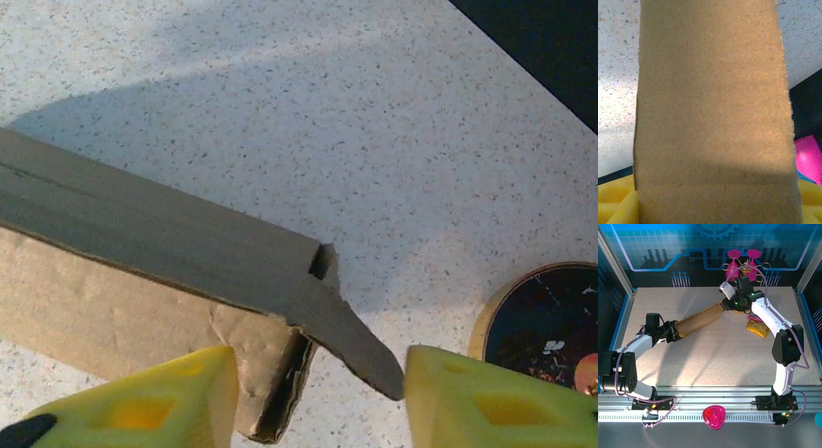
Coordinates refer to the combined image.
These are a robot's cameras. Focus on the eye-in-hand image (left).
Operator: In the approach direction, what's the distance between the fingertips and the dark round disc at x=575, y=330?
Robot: 14.7 centimetres
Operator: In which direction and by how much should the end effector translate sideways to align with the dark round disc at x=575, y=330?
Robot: 16.6 centimetres right
